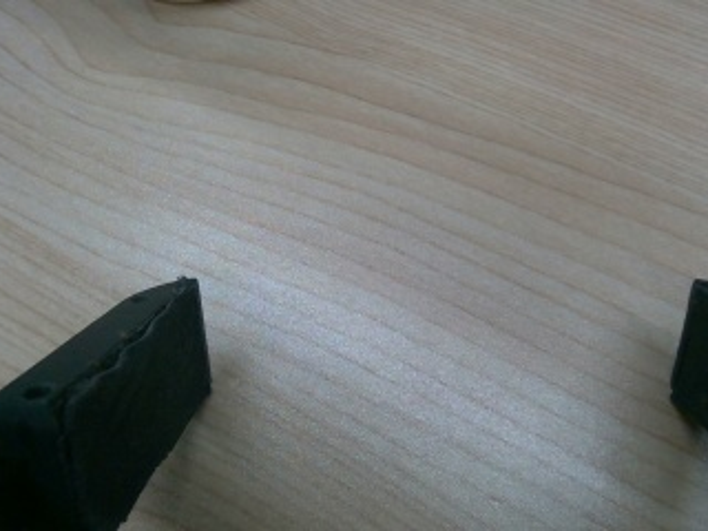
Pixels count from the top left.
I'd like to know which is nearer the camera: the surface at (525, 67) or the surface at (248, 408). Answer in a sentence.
Comparing how far the surface at (525, 67) and the surface at (248, 408) are from the camera, the nearer is the surface at (248, 408).
